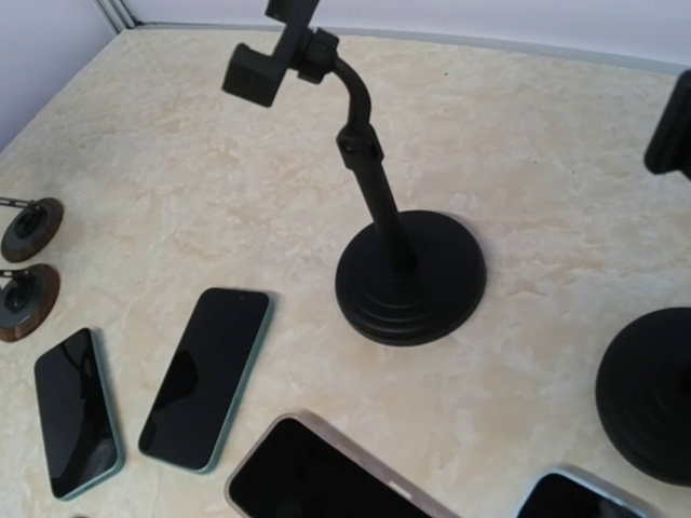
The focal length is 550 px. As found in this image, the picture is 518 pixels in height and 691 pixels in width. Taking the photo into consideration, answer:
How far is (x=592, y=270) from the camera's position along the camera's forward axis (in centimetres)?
36.7

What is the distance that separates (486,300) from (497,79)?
9.70 inches

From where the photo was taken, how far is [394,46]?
0.592 meters

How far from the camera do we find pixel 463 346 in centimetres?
36.6

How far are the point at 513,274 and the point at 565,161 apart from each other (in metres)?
0.118

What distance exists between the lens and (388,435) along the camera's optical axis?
346mm

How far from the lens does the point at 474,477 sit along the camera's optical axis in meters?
0.314

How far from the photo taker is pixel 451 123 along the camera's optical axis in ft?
1.617

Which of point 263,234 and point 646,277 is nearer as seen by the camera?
point 646,277

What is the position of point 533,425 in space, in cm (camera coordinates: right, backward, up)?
(11.9, -32.1, -10.2)

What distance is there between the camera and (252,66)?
23.0 cm

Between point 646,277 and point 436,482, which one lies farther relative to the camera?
point 646,277

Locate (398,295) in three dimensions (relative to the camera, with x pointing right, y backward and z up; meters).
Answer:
(0.041, -0.386, -0.025)

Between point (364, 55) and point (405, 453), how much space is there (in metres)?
0.439

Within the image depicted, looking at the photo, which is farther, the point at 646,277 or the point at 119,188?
the point at 119,188

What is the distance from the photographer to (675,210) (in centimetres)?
37.1

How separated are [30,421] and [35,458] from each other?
0.038m

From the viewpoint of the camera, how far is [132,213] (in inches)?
22.17

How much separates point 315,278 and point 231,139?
226mm

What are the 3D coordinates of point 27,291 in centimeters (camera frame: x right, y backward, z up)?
(-32.4, -52.4, -3.4)

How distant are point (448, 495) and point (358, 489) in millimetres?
54

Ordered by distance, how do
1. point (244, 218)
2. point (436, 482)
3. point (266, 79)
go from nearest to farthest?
1. point (266, 79)
2. point (436, 482)
3. point (244, 218)

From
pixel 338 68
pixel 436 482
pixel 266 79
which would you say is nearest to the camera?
pixel 266 79
